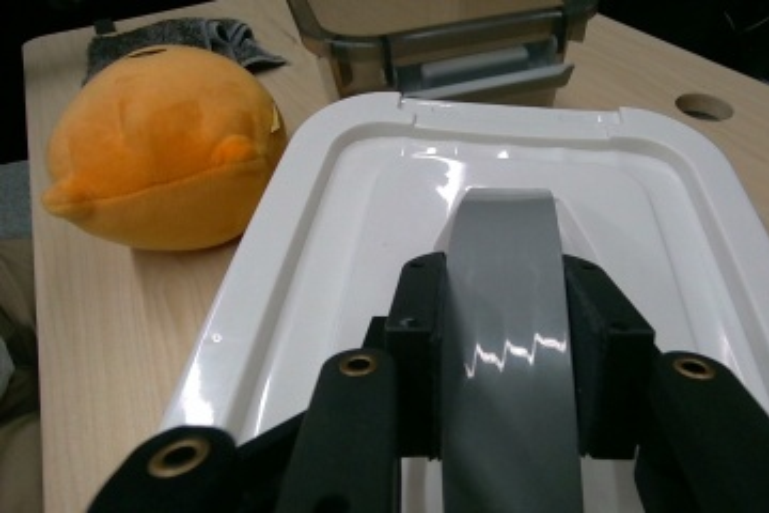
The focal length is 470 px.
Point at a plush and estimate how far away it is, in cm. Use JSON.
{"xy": [167, 144], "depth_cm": 24.2}
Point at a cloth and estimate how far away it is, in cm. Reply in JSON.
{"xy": [221, 35], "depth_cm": 45.5}
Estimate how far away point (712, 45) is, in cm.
161.1
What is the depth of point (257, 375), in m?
0.110
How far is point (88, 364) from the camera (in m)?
0.248
